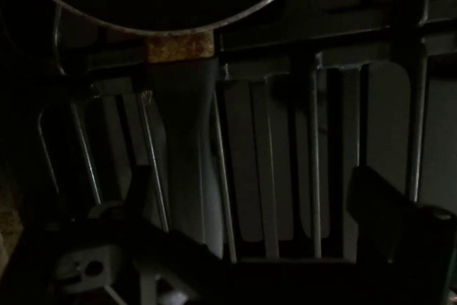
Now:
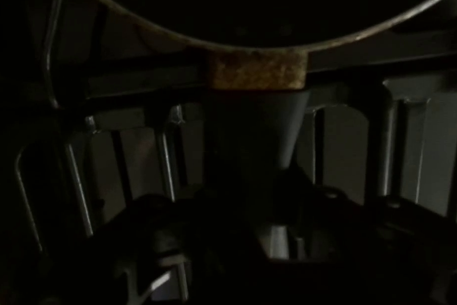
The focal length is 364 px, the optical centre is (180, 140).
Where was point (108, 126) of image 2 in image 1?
[107, 92]
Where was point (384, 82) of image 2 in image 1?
[318, 54]
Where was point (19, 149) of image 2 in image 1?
[39, 110]
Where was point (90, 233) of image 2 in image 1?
[90, 173]
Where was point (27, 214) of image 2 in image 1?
[47, 163]
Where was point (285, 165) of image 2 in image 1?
moved
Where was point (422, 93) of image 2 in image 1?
[351, 62]
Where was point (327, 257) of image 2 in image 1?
on the gripper
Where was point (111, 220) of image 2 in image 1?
on the gripper
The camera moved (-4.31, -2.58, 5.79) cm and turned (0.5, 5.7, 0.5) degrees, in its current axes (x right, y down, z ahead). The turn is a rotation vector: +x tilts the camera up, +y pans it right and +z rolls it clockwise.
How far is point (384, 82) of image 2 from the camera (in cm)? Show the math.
Match in image 1: (318, 54)
Lens distortion: small
Without the rotation = (318, 54) rotated by (-0.5, -5.7, -0.5) degrees = (277, 59)
Parallax in x = 277 - 384 = -107 px
Pixels from centre = 277 - 180 = 97 px
Depth = (focal length * move right - pixels from centre * move ahead) / parallax = (364 * (-4.31) - 97 * 5.79) / (-107) = (-1568.84 - 561.63) / (-107) = -2130.47 / (-107) = 19.9 cm
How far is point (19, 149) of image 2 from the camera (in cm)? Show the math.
Match in image 1: (39, 110)
Lens distortion: small
Without the rotation = (39, 110) rotated by (-0.5, -5.7, -0.5) degrees = (-5, 113)
Parallax in y = 113 - 149 = -36 px
Pixels from centre = 113 - 140 = -27 px
Depth = (focal length * move down - pixels from centre * move ahead) / parallax = (364 * (-2.58) - (-27) * 5.79) / (-36) = (-939.12 - (-156.33)) / (-36) = -782.79 / (-36) = 21.7 cm
